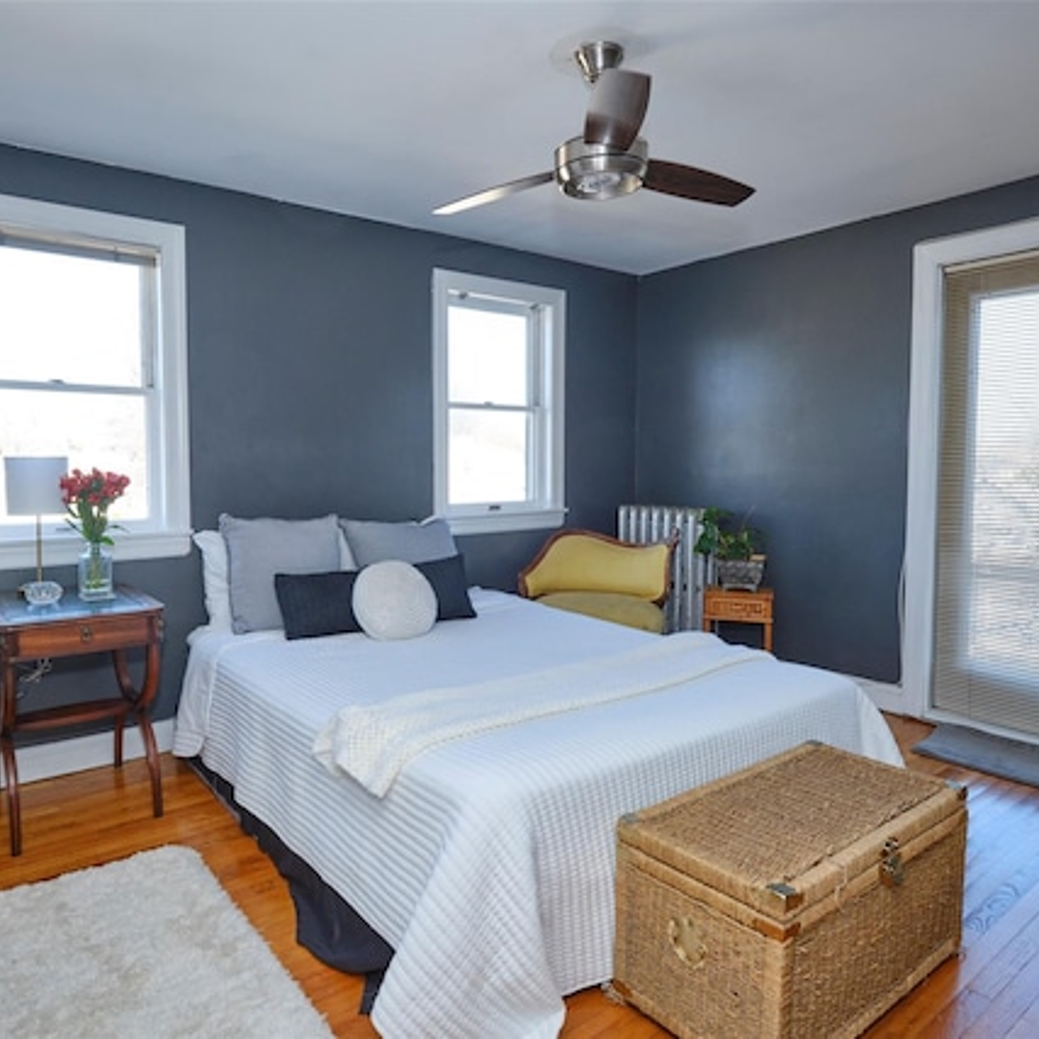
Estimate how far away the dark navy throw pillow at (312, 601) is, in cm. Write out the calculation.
Edge pixels: (275, 598), (352, 598)
True size ≈ 31.1 cm
Apparent size = 352 − 275 = 77 px
Focal length ≈ 770 px
Depth = focal length × true size ÷ apparent size = 770 × 31.1 ÷ 77 = 311.0 cm
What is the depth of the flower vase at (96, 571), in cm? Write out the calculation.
Edge pixels: (94, 543), (96, 601)
True size ≈ 22.2 cm
Apparent size = √((96 − 94)² + (601 − 543)²) = 58 px
Depth = focal length × true size ÷ apparent size = 770 × 22.2 ÷ 58 = 294.7 cm
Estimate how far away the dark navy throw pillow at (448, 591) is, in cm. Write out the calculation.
Edge pixels: (438, 558), (452, 621)
True size ≈ 28.4 cm
Apparent size = √((452 − 438)² + (621 − 558)²) = 65 px
Depth = focal length × true size ÷ apparent size = 770 × 28.4 ÷ 65 = 336.4 cm
